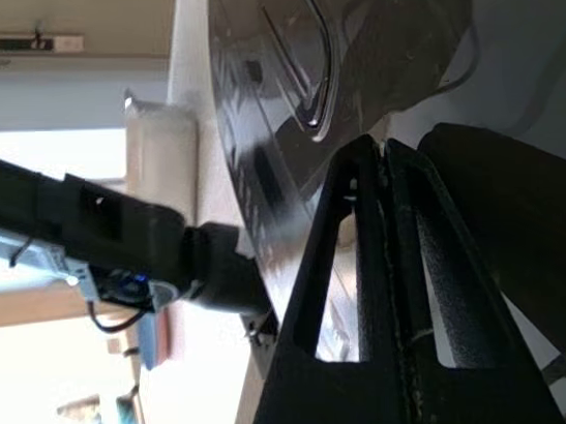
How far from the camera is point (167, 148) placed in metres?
1.024

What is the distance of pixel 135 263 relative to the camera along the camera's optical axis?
55.5 centimetres

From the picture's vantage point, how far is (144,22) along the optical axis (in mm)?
2313

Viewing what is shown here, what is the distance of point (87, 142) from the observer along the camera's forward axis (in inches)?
85.03

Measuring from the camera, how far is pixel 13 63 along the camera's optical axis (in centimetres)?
228.1

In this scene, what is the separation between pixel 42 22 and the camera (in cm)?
224.4

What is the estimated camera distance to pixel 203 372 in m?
1.091

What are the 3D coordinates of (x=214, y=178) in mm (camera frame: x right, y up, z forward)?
(-96, 48, 959)

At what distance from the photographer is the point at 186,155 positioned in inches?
40.94

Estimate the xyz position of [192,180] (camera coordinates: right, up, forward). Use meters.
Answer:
(-0.139, 0.050, 1.056)

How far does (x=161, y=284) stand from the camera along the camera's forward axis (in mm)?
568
